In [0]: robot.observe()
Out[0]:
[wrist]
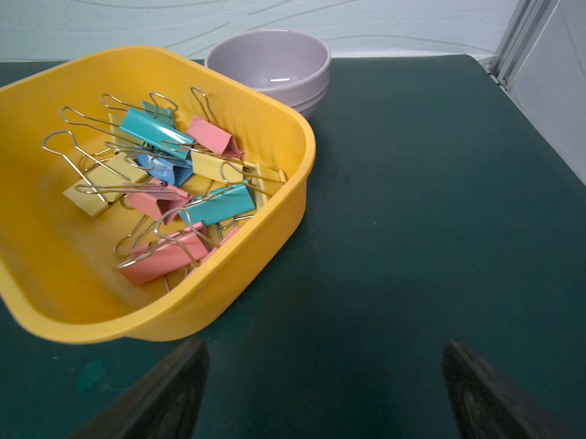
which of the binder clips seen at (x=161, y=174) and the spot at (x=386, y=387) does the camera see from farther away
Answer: The binder clips seen at (x=161, y=174)
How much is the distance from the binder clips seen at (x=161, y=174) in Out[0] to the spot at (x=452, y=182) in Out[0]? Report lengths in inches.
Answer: ~10.6 in
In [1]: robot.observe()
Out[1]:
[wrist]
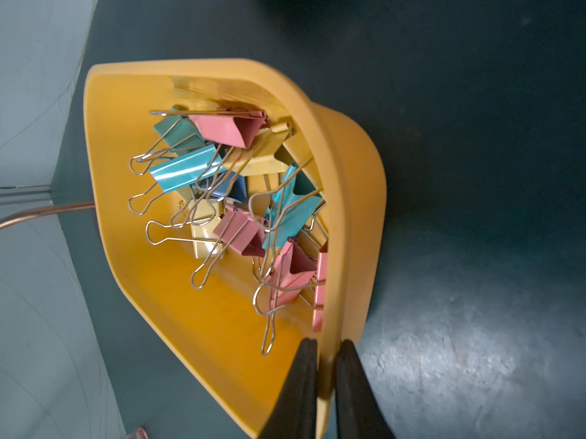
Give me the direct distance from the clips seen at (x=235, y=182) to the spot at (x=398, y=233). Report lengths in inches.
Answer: ~4.4 in
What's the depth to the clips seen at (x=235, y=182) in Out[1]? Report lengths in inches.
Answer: ~6.9 in
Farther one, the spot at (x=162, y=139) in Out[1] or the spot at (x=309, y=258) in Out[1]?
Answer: The spot at (x=162, y=139) in Out[1]
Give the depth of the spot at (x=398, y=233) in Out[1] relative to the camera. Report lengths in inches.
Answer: ~5.1 in
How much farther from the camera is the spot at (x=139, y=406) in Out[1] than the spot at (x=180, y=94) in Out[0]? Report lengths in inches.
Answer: 10.9 in
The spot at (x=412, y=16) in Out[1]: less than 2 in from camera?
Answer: No
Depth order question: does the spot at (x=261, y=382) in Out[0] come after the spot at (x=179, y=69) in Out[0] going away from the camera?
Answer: No
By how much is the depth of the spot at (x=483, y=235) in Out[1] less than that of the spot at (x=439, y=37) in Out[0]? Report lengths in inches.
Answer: 9.9 in
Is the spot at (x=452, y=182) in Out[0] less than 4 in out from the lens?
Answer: No
